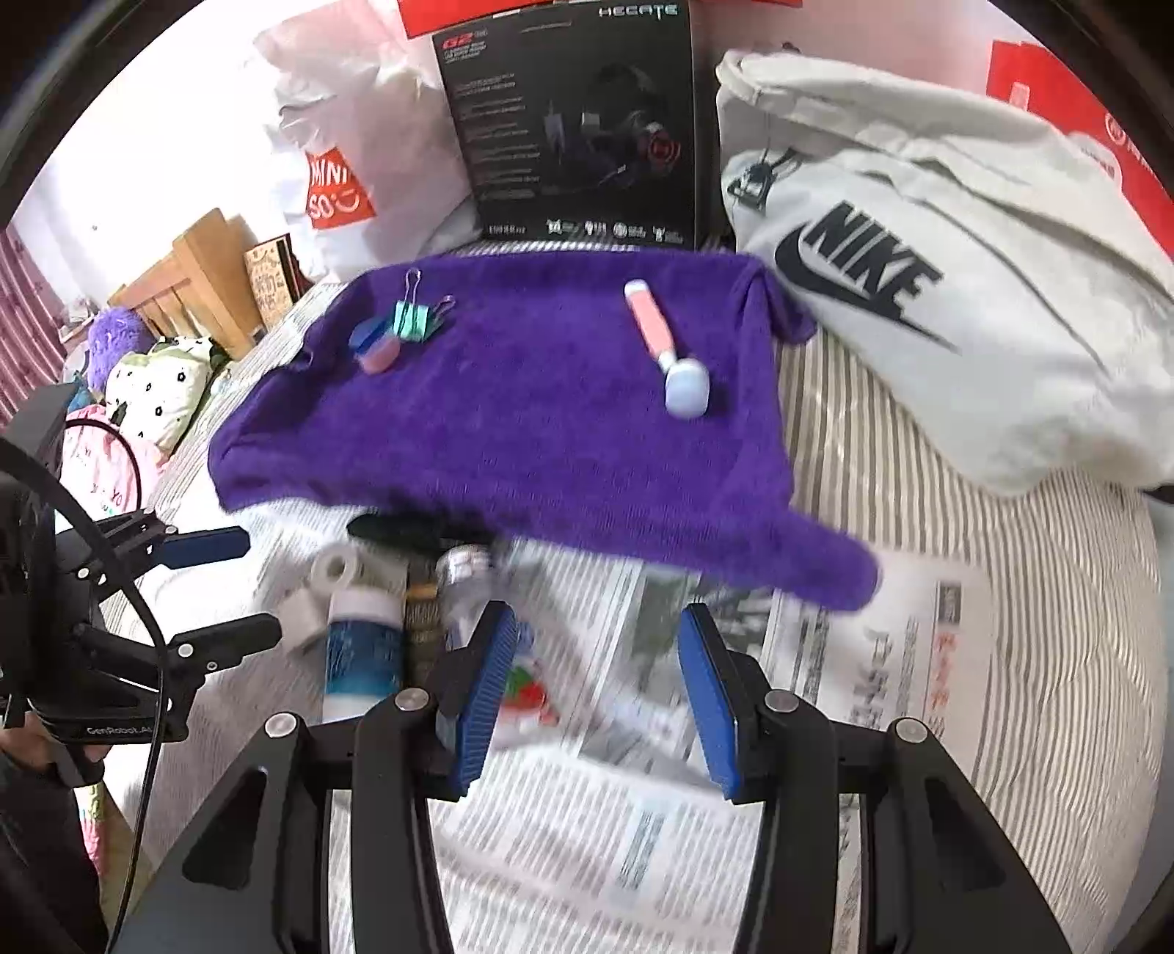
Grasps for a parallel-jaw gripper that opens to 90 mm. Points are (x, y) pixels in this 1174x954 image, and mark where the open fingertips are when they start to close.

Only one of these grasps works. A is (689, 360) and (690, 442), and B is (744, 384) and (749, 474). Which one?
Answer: A

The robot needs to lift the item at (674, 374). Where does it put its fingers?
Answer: [[646, 396], [726, 401]]

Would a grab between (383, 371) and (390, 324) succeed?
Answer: No

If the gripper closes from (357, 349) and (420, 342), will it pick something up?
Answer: Yes

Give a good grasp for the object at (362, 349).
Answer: [[349, 359], [412, 357]]

